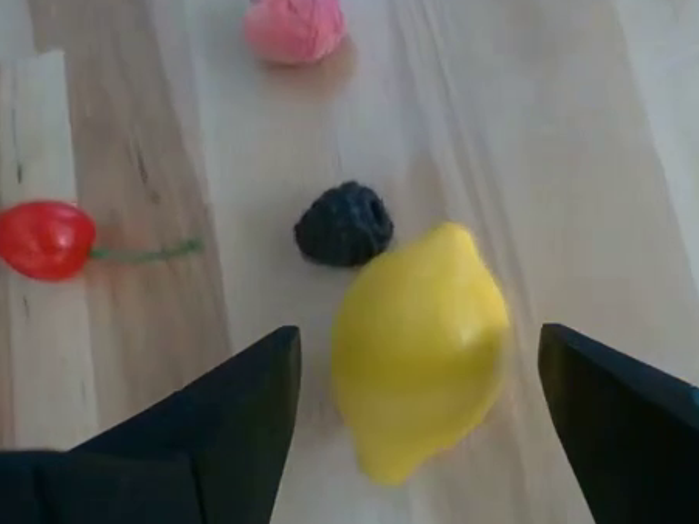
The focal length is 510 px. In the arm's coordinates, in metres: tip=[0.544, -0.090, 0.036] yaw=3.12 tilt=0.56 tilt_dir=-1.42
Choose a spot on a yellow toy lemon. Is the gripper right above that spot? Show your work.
Yellow toy lemon: pixel (419, 348)
Going straight down, the gripper lands at: (426, 344)
Gap right in the picture ≈ -0.002 m
Gap up in the picture ≈ 0.000 m
Picture right, in the arm's axes = (cos(yaw), sin(yaw)) = (cos(3.12), sin(3.12)) = (-1.000, 0.022)
Picture up, in the arm's axes = (-sin(yaw), cos(yaw)) = (-0.022, -1.000)
Move = gap right · picture right + gap up · picture up = -0.002 · (-1.000, 0.022) + 0.000 · (-0.022, -1.000) = (0.002, 0.000) m
Target = tip + move = (0.544, -0.090) + (0.002, 0.000) = (0.546, -0.090) m
Length of the move = √(0.002² + 0.000²) = 0.002 m
Lined up (within 0.02 m)? 0.002 < 0.02, so yes
